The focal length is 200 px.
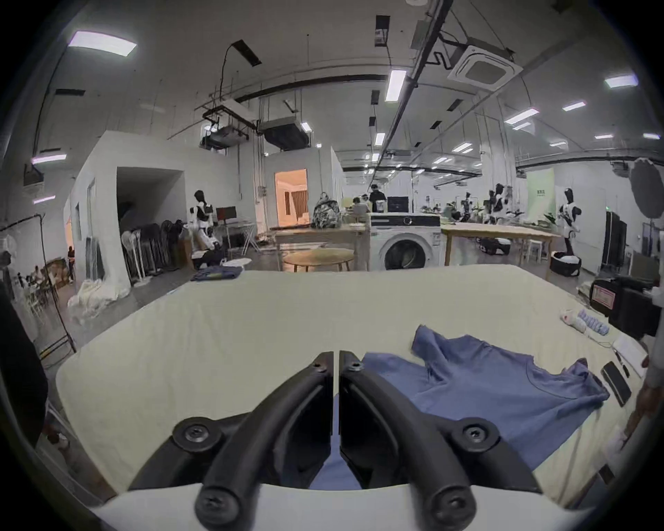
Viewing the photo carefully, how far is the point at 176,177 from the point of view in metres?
3.64

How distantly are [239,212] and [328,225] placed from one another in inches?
207.34

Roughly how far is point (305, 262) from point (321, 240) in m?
0.28

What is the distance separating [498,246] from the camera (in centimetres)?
322.6

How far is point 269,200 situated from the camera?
6.40m

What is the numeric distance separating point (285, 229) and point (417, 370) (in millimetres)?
1792

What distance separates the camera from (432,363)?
14.24 inches

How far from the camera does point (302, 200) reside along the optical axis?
6.67 metres

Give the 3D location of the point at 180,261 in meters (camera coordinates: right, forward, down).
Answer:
(-3.608, 3.771, -0.099)

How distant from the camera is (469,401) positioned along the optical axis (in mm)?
253

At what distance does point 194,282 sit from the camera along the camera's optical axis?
0.90 meters

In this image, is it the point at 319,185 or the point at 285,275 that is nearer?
the point at 285,275

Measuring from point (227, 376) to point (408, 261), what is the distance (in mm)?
1576

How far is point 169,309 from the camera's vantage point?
608 millimetres

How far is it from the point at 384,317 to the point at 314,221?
4.632 feet

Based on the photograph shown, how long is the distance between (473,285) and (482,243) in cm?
404.3

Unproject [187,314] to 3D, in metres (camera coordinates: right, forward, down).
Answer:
(-0.538, 0.591, 0.179)

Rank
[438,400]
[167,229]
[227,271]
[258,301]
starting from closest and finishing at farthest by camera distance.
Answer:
[438,400]
[258,301]
[227,271]
[167,229]

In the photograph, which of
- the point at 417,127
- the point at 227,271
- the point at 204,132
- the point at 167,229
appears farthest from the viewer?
the point at 417,127

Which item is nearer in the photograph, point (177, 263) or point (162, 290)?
point (162, 290)

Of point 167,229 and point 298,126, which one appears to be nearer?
point 167,229

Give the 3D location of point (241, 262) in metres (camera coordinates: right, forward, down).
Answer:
(-0.937, 1.890, -0.036)

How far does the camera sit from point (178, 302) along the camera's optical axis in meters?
0.67
